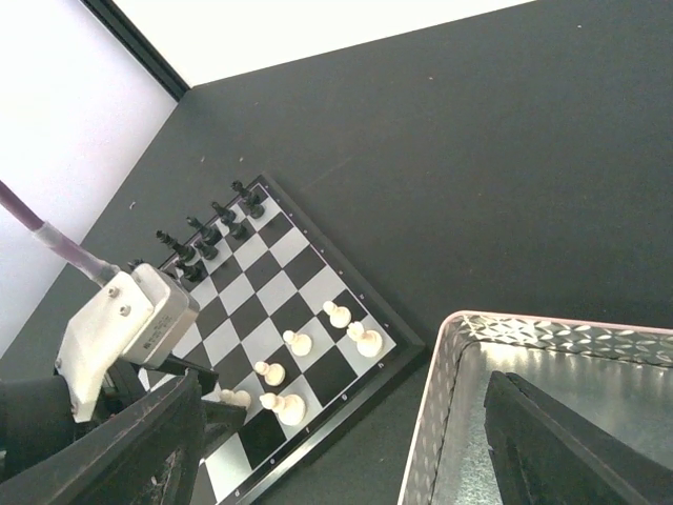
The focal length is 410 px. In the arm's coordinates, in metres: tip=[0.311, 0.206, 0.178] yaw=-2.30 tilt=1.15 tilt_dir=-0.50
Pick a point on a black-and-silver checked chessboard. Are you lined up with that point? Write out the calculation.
Black-and-silver checked chessboard: at (267, 286)
Where the gripper would land, going straight down: (486, 487)
Error right in the image ≈ -0.149 m
Error up in the image ≈ 0.159 m
Image right, in the arm's axes = (cos(yaw), sin(yaw)) = (cos(-2.30), sin(-2.30)) = (-0.666, -0.746)
Image up, in the arm's axes = (-sin(yaw), cos(yaw)) = (0.746, -0.666)
Move = error right * image right + error up * image up = -0.149 * (-0.666, -0.746) + 0.159 * (0.746, -0.666) = (0.218, 0.005) m
New position = tip + move = (0.311, 0.206) + (0.218, 0.005) = (0.529, 0.211) m
Length of the move = sqrt(0.218^2 + 0.005^2) = 0.218 m
Lined up (within 0.02 m)? 0.218 >= 0.02, so no
